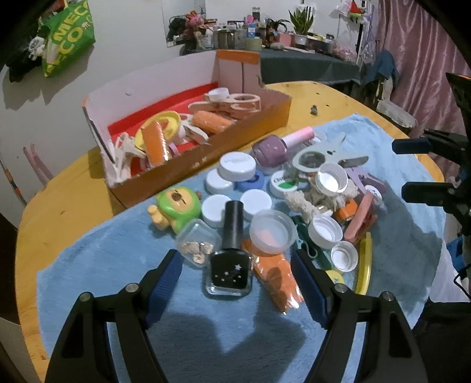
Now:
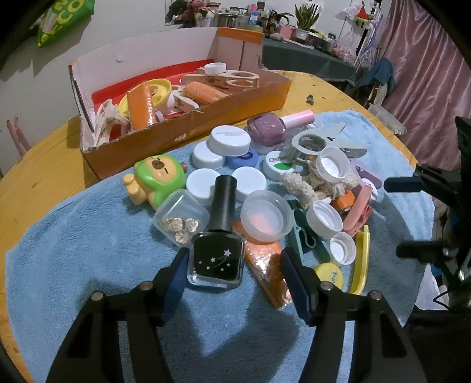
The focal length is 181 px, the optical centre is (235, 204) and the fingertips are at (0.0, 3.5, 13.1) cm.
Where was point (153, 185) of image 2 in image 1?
[173, 214]
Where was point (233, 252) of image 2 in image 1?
[243, 266]
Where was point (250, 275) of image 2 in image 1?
[259, 284]
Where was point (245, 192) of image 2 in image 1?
[252, 213]
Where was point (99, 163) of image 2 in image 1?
[124, 194]
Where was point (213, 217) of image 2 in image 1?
[224, 238]
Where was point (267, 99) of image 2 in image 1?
[270, 120]
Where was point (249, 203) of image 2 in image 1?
[256, 222]
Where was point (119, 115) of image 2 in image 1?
[137, 151]
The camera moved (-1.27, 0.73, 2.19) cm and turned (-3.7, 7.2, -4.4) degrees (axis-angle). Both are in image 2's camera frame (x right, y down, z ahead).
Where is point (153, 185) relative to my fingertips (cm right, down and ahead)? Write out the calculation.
In image 1: (173, 214)
Lens distortion: small
Corrected for the turn = (173, 214) rotated by (3.7, -7.2, 4.4) degrees = (146, 197)
Disparity in y = 197 - 185 = 12 px
Pixels from centre = 197 - 204 = -7 px
Depth = (focal length · move down - pixels from centre · move ahead) / disparity = (181 · 0.73 - (-7) · 2.19) / 12 = (132.13 - (-15.33)) / 12 = 147.46 / 12 = 12.3 cm
Right of the camera ≈ -6.0 cm
Down from the camera ≈ -1.4 cm
From the fingertips = (right, down, depth) - fingertips = (-6.0, -1.4, 12.3) - (0.0, 3.5, 13.1) = (-6.0, -4.9, -0.8) cm
Is that point where the fingertips would close? no
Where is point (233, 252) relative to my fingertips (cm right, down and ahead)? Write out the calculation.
In image 1: (243, 266)
Lens distortion: small
Corrected for the turn = (243, 266) rotated by (3.7, -7.2, 4.4) degrees = (216, 253)
Disparity in x = 216 - 233 = -17 px
Pixels from centre = 216 - 235 = -19 px
Depth = (focal length · move right - pixels from centre · move ahead) / disparity = (181 · (-1.27) - (-19) · 2.19) / (-17) = (-229.87 - (-41.61)) / (-17) = -188.26 / (-17) = 11.1 cm
Right of the camera = (x - centre x) · depth / focal length = (233 - 235) · 11.1 / 181 = -0.1 cm
Down from the camera = (y - centre y) · depth / focal length = (252 - 204) · 11.1 / 181 = 2.9 cm
From the fingertips = (right, down, depth) - fingertips = (-0.1, 2.9, 11.1) - (0.0, 3.5, 13.1) = (-0.1, -0.6, -2.0) cm
Is that point where the fingertips would close? yes
